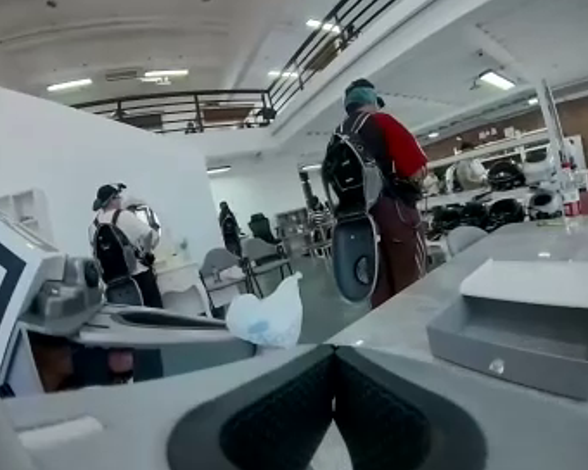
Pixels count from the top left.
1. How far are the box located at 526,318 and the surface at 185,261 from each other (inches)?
119.7 in
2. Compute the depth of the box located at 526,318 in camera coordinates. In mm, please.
305 mm
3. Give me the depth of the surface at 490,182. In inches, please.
75.5 in
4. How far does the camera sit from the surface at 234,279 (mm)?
3024 mm
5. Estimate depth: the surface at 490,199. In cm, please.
212.0 cm
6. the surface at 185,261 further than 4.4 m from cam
no
